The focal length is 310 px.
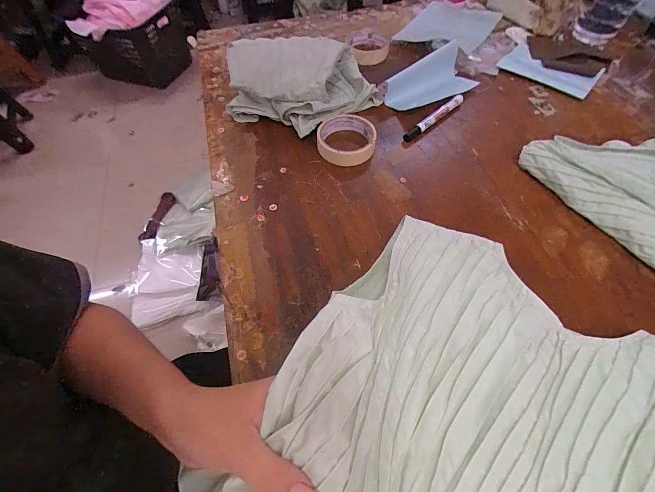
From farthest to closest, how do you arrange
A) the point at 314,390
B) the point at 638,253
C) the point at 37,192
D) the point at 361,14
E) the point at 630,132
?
the point at 37,192
the point at 361,14
the point at 630,132
the point at 638,253
the point at 314,390

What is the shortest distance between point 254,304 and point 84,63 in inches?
88.25

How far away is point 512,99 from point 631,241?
0.30m

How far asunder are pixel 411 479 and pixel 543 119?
1.841 feet

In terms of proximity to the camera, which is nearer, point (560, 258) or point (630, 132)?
point (560, 258)

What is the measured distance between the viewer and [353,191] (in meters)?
0.44

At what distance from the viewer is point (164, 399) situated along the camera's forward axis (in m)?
0.23

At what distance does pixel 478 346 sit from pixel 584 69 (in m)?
0.58

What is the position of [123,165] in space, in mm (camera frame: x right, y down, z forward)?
(-1074, -421, 1645)

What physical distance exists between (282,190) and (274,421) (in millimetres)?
311

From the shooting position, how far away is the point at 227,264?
0.38 meters

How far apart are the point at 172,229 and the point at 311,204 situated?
3.118 ft

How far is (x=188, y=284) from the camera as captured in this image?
1.13 meters

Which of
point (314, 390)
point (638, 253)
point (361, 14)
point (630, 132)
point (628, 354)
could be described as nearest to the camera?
point (314, 390)

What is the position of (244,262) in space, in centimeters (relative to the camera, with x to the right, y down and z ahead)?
(-10.3, 2.0, 38.4)

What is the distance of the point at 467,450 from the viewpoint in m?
0.27

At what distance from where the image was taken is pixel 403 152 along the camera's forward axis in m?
0.48

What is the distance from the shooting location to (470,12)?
2.309 feet

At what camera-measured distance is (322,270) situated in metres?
0.38

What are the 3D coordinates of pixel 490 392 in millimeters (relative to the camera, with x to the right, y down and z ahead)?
(151, 136, 290)

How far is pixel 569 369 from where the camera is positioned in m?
0.30

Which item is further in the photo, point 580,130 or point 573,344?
point 580,130

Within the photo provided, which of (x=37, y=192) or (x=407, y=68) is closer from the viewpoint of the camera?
(x=407, y=68)
